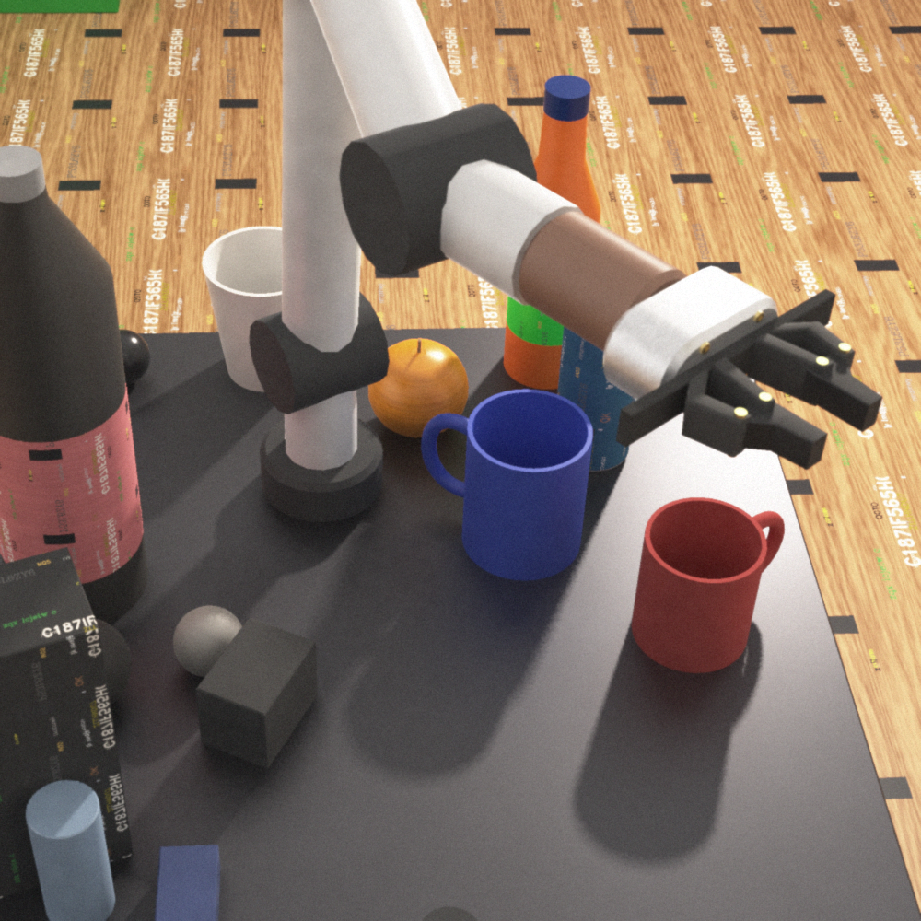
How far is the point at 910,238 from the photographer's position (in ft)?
8.304

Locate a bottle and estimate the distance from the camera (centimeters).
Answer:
(64, 398), 96.4 centimeters

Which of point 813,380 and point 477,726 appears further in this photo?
point 477,726

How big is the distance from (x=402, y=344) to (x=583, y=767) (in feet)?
1.108

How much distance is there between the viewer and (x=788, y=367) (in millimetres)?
697

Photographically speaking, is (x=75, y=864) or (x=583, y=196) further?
(x=583, y=196)

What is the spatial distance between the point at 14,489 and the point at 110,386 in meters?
0.086

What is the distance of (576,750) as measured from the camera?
102.9cm

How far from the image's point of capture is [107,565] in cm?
106.0

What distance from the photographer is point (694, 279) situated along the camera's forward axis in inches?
28.05

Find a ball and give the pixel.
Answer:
(204,637)

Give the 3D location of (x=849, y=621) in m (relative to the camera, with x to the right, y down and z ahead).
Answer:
(0.436, 0.180, 1.965)

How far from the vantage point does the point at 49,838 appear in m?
0.870

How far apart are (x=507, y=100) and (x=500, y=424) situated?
5.676 feet

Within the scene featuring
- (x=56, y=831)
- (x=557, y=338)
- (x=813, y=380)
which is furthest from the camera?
(x=557, y=338)

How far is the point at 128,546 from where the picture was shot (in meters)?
1.068

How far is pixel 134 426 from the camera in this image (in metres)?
1.227

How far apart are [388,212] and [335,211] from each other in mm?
247

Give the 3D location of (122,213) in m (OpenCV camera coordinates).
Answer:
(-0.484, -0.353, 2.507)
